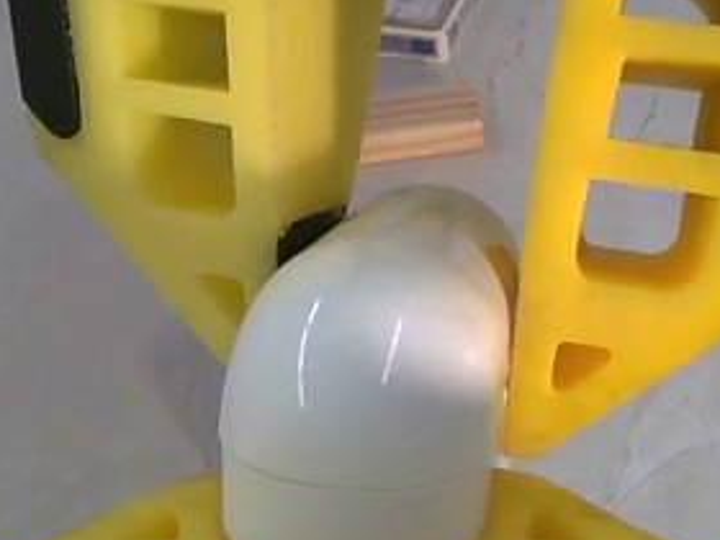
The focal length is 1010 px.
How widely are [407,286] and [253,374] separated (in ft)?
0.042

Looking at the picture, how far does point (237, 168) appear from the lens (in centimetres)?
9.3

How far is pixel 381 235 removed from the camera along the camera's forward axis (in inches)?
3.14

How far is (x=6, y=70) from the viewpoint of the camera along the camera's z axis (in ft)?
1.621

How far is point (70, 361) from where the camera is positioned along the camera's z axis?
350 mm

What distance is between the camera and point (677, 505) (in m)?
0.282

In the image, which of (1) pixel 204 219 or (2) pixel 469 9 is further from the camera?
(2) pixel 469 9

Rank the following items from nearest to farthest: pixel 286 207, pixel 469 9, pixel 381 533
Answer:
pixel 381 533 → pixel 286 207 → pixel 469 9

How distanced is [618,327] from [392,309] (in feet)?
0.087

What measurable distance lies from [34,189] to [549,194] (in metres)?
0.372

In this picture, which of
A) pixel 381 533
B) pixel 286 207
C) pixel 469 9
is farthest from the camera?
pixel 469 9

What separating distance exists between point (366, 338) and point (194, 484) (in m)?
0.024

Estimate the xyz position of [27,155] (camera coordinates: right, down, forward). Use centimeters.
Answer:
(-14.7, -5.1, 44.0)

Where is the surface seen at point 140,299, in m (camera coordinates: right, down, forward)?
(-0.079, 0.010, 0.366)

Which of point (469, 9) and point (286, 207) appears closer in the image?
point (286, 207)

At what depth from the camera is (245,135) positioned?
0.091m

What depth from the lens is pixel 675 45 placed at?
76 mm

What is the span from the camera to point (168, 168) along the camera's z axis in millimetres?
101

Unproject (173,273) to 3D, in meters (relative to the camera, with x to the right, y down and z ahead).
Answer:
(-0.018, 0.000, 0.100)

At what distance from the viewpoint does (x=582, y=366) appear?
95mm

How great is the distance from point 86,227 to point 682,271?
0.340 metres

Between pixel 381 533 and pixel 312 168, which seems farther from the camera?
pixel 312 168

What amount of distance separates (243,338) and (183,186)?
29 mm
